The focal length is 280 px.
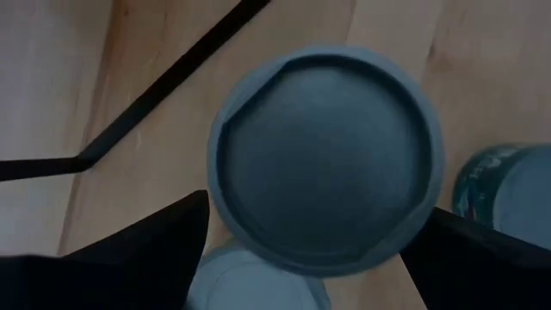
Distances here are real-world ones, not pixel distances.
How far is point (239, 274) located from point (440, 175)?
0.255 ft

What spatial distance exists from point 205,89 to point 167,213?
98 millimetres

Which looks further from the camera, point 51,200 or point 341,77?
point 51,200

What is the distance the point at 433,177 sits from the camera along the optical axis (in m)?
0.074

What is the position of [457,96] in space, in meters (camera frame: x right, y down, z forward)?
(0.101, -0.034, 0.156)

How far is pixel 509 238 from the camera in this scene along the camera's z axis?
69mm

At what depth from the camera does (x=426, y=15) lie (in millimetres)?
154

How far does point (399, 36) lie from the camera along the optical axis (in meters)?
0.155

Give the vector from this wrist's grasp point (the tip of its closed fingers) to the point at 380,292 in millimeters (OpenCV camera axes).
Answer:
(50, 59, 51)

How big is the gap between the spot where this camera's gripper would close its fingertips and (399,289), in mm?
98

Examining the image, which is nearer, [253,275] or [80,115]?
[253,275]

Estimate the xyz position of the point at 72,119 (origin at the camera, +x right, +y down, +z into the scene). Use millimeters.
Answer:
(-123, -23, 166)

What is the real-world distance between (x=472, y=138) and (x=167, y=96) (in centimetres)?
17.7

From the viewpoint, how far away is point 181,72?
161 millimetres

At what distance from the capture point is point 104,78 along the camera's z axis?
16.4 cm

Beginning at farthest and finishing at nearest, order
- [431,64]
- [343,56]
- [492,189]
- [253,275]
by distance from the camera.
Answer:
[431,64] > [492,189] > [253,275] > [343,56]

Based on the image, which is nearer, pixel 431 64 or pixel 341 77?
pixel 341 77

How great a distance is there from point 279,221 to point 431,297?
0.166 ft

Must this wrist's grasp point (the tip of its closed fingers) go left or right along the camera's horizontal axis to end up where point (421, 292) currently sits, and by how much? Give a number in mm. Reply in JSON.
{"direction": "right", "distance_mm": 35}

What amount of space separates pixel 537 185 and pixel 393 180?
3.93 inches

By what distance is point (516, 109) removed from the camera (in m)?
0.154

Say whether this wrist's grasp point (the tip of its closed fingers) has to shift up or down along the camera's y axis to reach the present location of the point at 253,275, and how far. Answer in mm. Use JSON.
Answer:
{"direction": "down", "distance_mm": 26}

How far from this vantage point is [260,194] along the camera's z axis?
0.080 meters

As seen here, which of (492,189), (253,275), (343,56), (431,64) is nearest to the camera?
(343,56)

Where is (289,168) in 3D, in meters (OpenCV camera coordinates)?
(0.003, 0.003, 0.080)

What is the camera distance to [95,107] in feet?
0.541

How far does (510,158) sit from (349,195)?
10.5 cm
